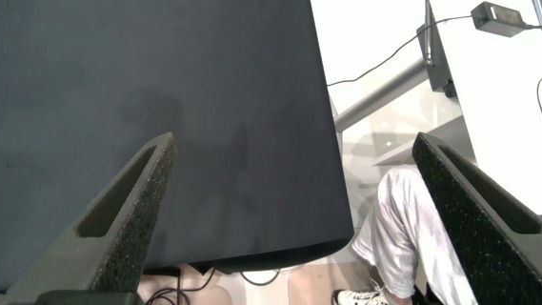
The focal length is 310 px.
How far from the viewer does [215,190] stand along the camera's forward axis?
34.6cm

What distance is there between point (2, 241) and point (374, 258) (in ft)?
2.908

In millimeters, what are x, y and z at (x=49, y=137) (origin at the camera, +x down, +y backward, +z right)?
(-15, -298, -218)

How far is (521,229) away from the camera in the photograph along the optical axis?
3.21 inches

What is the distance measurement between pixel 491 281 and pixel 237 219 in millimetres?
285

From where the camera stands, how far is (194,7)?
0.400 meters

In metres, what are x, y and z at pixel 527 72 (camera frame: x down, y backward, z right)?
(-0.172, -0.674, 0.552)

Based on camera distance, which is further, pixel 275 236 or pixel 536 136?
pixel 536 136

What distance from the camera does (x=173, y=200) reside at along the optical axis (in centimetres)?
32.6

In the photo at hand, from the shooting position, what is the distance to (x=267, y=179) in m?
0.373

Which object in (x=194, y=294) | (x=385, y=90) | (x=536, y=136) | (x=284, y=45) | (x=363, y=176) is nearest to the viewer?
(x=284, y=45)

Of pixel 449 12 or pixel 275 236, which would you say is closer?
pixel 275 236

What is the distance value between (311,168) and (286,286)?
772mm

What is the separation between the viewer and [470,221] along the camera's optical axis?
89 millimetres

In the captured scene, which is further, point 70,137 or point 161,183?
point 70,137

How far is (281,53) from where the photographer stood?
430 mm

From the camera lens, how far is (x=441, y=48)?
0.625 m

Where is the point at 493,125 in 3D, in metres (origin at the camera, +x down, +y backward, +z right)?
(-0.051, -0.581, 0.416)

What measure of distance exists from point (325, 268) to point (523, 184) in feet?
2.302

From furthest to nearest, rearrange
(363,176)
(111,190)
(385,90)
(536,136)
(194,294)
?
(363,176)
(194,294)
(385,90)
(536,136)
(111,190)

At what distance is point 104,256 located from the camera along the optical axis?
2.71 inches

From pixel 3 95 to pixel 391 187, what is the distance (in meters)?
0.766

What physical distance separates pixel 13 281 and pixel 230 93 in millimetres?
280
